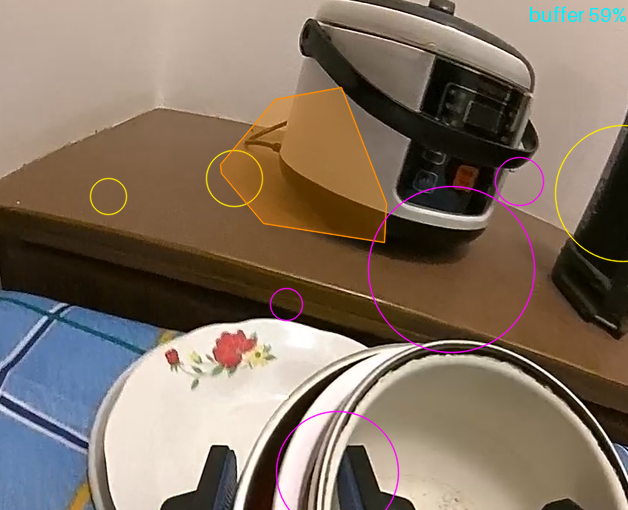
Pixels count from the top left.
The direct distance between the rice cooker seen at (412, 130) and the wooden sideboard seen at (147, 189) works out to 23 cm.
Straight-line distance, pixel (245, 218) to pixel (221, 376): 16 cm.
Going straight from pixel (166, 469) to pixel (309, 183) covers 26 cm.
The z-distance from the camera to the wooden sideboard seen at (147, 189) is 38 cm.
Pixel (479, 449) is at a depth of 13 cm.
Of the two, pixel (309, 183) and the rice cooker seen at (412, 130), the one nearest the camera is the rice cooker seen at (412, 130).
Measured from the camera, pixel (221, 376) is 24 cm away.
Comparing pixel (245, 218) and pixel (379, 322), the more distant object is pixel (245, 218).
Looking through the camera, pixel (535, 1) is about 53 cm away.
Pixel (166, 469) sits 18 cm from the camera.
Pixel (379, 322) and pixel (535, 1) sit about 55 cm from each other.
